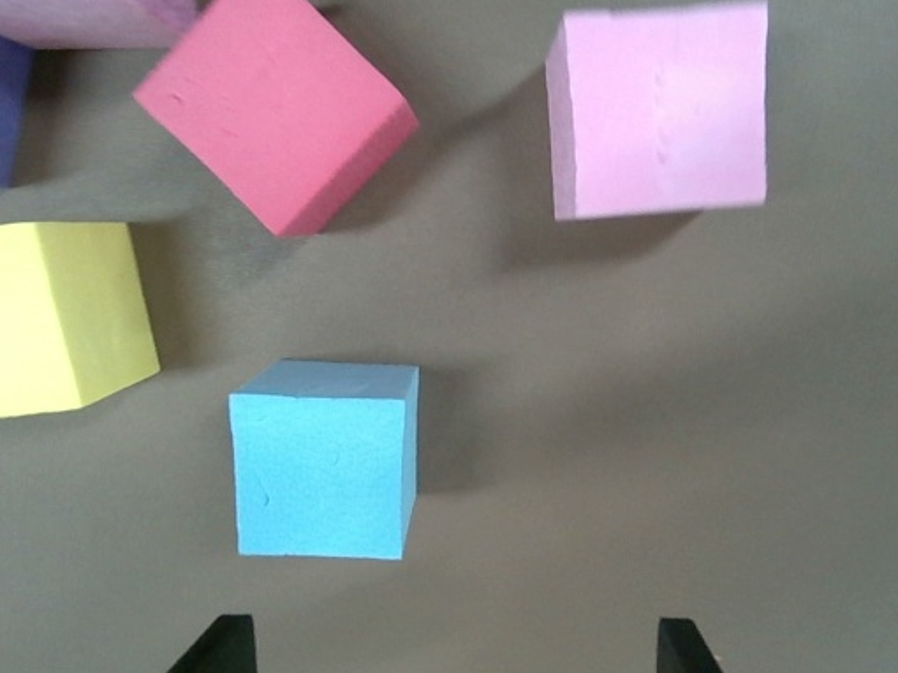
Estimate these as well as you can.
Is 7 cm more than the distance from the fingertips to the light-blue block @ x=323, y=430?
no

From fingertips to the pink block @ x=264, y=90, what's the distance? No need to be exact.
17 cm

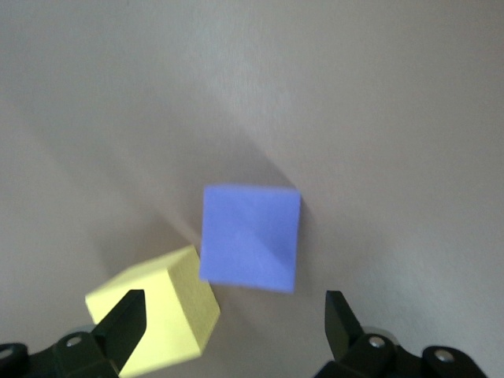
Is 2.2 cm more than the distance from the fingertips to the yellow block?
no

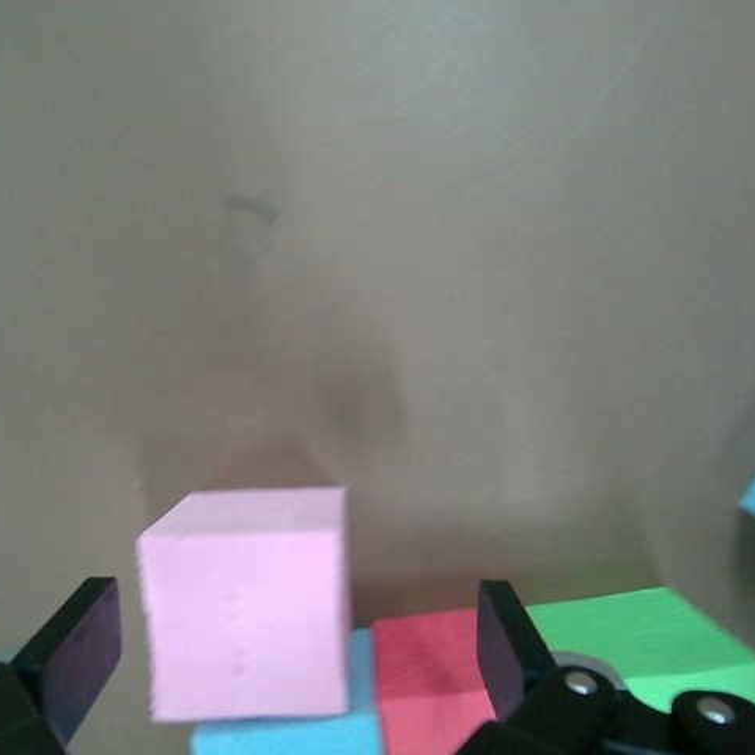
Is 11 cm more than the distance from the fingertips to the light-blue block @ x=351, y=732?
yes

